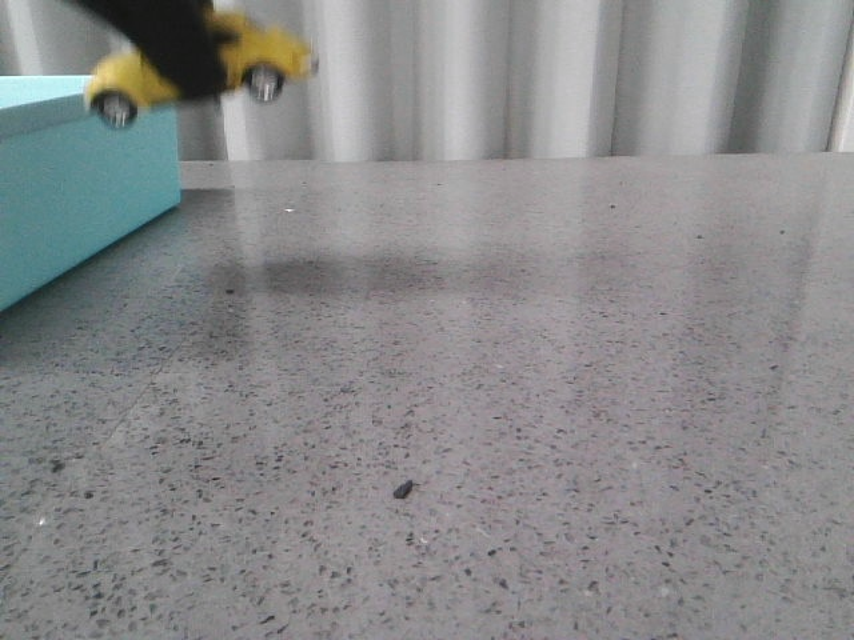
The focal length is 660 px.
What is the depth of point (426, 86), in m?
0.769
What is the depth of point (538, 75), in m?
0.732
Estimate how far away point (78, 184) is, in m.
0.403
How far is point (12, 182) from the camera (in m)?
0.344
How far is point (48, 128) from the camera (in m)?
0.368
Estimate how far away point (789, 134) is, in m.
0.711
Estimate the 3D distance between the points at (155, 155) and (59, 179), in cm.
12.8
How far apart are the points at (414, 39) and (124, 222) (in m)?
0.435
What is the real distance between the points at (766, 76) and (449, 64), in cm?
36.1
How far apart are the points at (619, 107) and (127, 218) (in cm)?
57.2
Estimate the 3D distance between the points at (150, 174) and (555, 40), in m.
0.444
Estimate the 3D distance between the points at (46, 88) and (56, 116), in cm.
19.9
